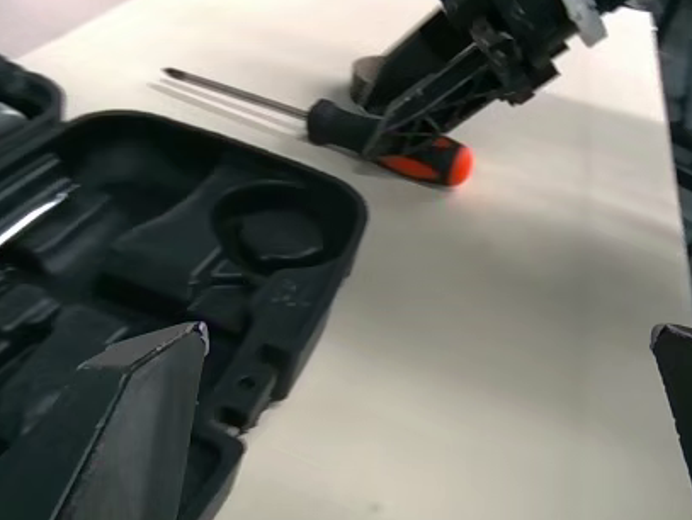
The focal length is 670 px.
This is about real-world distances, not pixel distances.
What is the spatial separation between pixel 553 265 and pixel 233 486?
182mm

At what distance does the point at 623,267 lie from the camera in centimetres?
31.3

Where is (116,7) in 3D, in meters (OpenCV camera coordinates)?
(-0.150, -0.165, 0.457)

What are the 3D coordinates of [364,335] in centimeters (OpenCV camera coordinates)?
(0.7, 2.9, 25.1)

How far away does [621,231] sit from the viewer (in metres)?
0.337

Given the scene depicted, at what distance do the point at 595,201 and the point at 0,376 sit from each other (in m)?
0.293

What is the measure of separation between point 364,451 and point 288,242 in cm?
9.2

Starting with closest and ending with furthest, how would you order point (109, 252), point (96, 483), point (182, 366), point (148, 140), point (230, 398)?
point (96, 483), point (182, 366), point (230, 398), point (109, 252), point (148, 140)

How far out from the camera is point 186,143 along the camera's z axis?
29.8 cm

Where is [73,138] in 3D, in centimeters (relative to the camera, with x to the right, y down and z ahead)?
(-11.1, -5.0, 28.4)

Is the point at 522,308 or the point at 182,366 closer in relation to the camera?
the point at 182,366

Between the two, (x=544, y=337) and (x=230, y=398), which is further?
(x=544, y=337)

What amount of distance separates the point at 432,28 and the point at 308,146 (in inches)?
3.40

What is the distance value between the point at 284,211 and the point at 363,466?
0.117m

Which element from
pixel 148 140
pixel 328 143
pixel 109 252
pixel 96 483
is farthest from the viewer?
pixel 328 143

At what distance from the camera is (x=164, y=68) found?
0.395m

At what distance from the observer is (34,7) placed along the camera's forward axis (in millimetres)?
438

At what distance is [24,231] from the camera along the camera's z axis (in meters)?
0.246

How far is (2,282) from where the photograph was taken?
0.216 metres

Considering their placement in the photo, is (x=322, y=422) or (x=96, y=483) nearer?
(x=96, y=483)

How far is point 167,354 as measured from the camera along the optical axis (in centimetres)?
8.8

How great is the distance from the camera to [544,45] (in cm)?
31.1

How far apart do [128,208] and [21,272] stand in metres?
0.053
